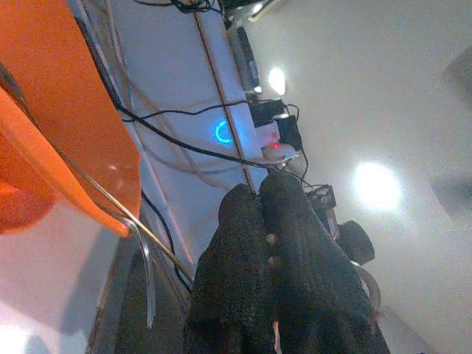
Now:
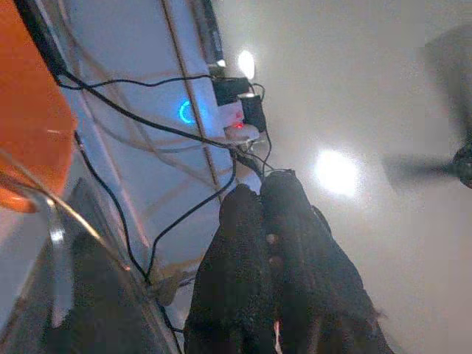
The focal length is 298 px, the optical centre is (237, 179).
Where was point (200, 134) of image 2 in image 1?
[240, 156]
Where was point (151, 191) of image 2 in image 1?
[195, 210]
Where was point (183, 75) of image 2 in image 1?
[222, 102]
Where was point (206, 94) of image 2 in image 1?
[243, 118]
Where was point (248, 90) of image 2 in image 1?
[283, 111]
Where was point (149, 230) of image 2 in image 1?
[193, 248]
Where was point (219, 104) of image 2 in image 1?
[256, 126]
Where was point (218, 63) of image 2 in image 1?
[255, 89]
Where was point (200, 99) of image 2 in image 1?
[239, 123]
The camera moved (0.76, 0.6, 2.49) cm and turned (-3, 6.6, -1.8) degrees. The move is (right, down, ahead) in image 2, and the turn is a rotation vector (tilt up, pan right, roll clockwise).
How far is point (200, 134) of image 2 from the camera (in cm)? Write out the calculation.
Same point in image 1: (240, 156)
Lens distortion: small
With the camera's turn undone = (240, 156) rotated by (3, -6.6, 1.8) degrees = (206, 140)
Disparity in x = 206 - 200 = 6 px, too small to triangulate
Estimated depth ~ 50.9 cm
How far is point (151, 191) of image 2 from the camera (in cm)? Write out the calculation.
Same point in image 1: (195, 210)
Lens distortion: small
With the camera's turn undone = (195, 210) rotated by (3, -6.6, 1.8) degrees = (159, 193)
Disparity in x = 159 - 151 = 8 px, too small to triangulate
Estimated depth ~ 53.3 cm
